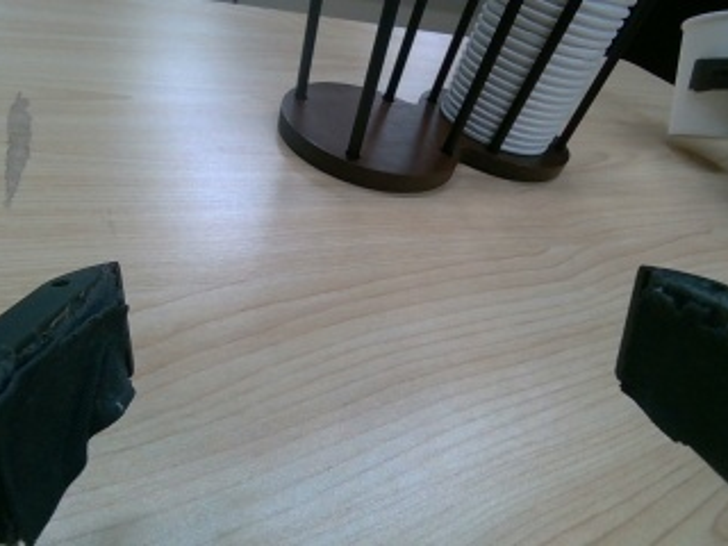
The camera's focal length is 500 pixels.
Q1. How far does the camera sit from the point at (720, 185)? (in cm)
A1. 42.3 cm

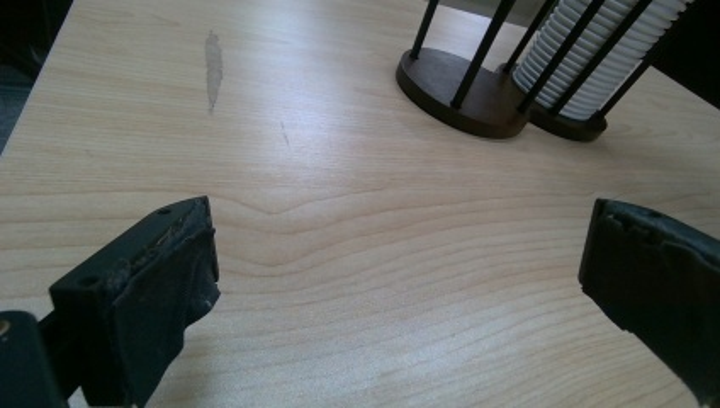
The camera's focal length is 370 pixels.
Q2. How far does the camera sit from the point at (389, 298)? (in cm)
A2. 14.0 cm

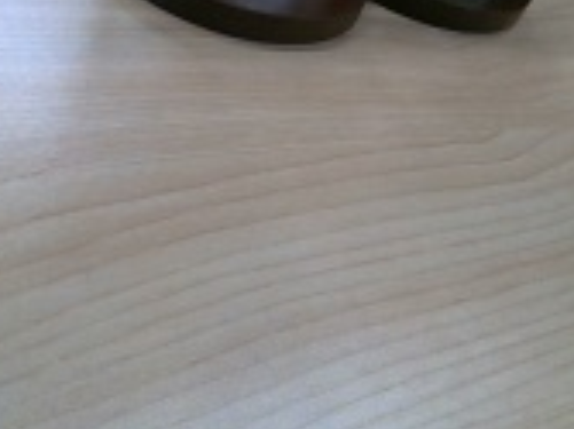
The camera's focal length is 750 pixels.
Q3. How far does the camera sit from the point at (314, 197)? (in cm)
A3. 20.6 cm

